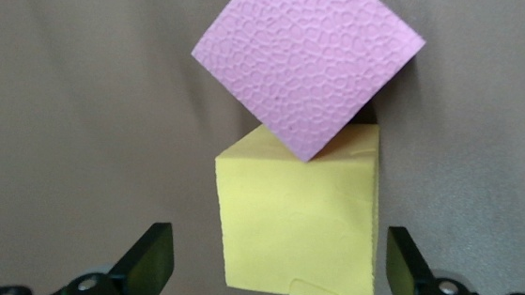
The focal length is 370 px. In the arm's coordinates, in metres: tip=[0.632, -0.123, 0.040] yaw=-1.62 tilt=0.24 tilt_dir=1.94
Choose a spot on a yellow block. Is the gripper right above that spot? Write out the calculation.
Yellow block: pixel (299, 221)
Going straight down, the gripper lands at: (280, 244)
Gap right in the picture ≈ 0.013 m
Gap up in the picture ≈ 0.020 m
Picture right, in the arm's axes = (cos(yaw), sin(yaw)) = (cos(-1.62), sin(-1.62)) = (-0.049, -0.999)
Picture up, in the arm's axes = (-sin(yaw), cos(yaw)) = (0.999, -0.049)
Move = gap right × picture right + gap up × picture up = 0.013 × (-0.049, -0.999) + 0.020 × (0.999, -0.049) = (0.019, -0.014) m
Target = tip + move = (0.632, -0.123) + (0.019, -0.014) = (0.651, -0.137) m
Length of the move = √(0.019² + (-0.014)²) = 0.024 m
Lined up (within 0.02 m)? 0.024 ≥ 0.02, so no
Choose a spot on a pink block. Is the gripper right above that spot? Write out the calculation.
Pink block: pixel (303, 46)
Going straight down, the gripper lands at: (280, 244)
Gap right in the picture ≈ 0.017 m
Gap up in the picture ≈ 0.088 m
Picture right, in the arm's axes = (cos(yaw), sin(yaw)) = (cos(-1.62), sin(-1.62)) = (-0.049, -0.999)
Picture up, in the arm's axes = (-sin(yaw), cos(yaw)) = (0.999, -0.049)
Move = gap right × picture right + gap up × picture up = 0.017 × (-0.049, -0.999) + 0.088 × (0.999, -0.049) = (0.087, -0.021) m
Target = tip + move = (0.632, -0.123) + (0.087, -0.021) = (0.719, -0.144) m
Length of the move = √(0.087² + (-0.021)²) = 0.089 m
Lined up (within 0.02 m)? 0.089 ≥ 0.02, so no
